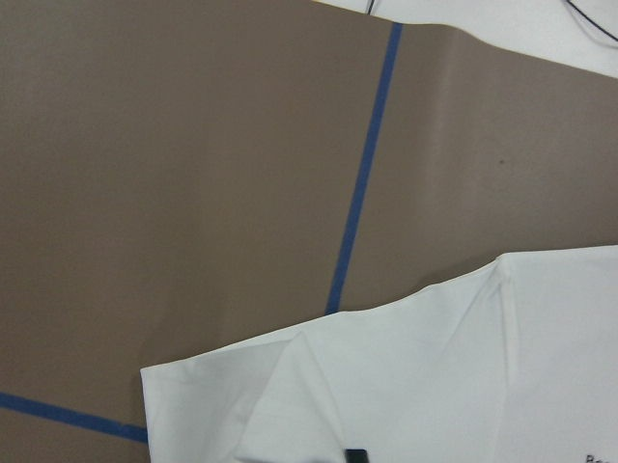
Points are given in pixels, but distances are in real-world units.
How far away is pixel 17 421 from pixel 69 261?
11.6 centimetres

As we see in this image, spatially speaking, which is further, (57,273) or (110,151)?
(110,151)

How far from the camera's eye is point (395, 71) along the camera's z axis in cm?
39.3

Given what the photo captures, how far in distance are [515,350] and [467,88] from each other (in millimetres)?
224

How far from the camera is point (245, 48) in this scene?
1.271ft

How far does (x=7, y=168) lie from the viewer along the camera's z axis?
0.352 meters

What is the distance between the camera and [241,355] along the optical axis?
12.54 inches

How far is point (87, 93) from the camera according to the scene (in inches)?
14.56

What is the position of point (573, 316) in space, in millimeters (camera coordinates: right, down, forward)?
(210, 66, 357)

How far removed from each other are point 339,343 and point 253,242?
0.336 ft

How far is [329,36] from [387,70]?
0.060m

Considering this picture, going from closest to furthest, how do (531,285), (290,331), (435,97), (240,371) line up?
(240,371), (290,331), (531,285), (435,97)

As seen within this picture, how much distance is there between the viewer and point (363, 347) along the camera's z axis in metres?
0.340

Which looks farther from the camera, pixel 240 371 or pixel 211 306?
pixel 211 306

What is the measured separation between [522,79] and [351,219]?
0.669ft

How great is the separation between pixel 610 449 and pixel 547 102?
0.287 meters

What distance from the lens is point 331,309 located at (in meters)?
0.346

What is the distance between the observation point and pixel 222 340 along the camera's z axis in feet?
1.102

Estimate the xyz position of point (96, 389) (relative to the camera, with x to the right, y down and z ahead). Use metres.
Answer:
(-0.154, 0.112, 0.323)

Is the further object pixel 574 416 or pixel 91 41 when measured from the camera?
pixel 91 41

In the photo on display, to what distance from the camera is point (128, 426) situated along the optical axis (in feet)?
1.044

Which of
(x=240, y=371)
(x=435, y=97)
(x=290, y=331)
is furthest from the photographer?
(x=435, y=97)

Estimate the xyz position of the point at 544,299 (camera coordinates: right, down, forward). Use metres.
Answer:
(0.187, 0.052, 0.358)
